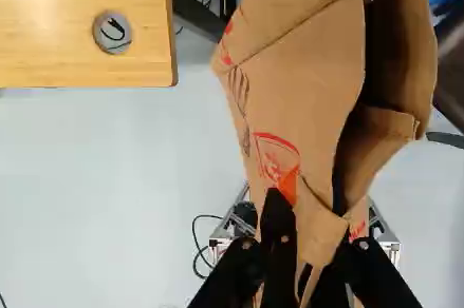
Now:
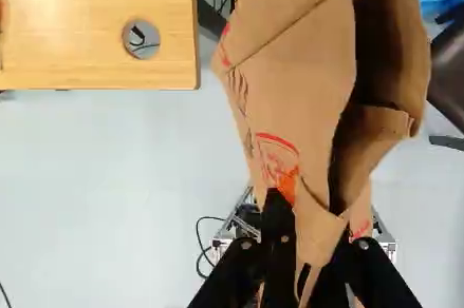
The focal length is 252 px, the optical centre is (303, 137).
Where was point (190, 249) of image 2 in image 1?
[186, 248]
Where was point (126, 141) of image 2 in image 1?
[115, 139]
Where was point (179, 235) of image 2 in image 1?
[171, 234]
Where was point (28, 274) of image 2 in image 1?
[21, 274]
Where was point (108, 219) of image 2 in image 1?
[99, 219]
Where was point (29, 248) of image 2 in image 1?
[21, 247]
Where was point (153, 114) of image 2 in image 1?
[143, 111]
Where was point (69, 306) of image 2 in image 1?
[63, 305]
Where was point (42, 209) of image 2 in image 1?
[33, 208]
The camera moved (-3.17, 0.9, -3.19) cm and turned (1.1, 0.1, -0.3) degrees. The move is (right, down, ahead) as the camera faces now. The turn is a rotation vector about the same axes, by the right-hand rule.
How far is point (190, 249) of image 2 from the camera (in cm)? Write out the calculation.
Match in image 1: (186, 248)
Lens distortion: small
With the camera's turn undone = (186, 248) rotated by (-1.1, -0.1, 0.3) degrees = (184, 253)
Disparity in x = 184 - 190 = -6 px, too small to triangulate
Estimated depth: about 136.4 cm
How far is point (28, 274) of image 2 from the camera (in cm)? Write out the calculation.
Match in image 1: (21, 274)
Lens distortion: too large to triangulate
Estimated depth: about 140.3 cm
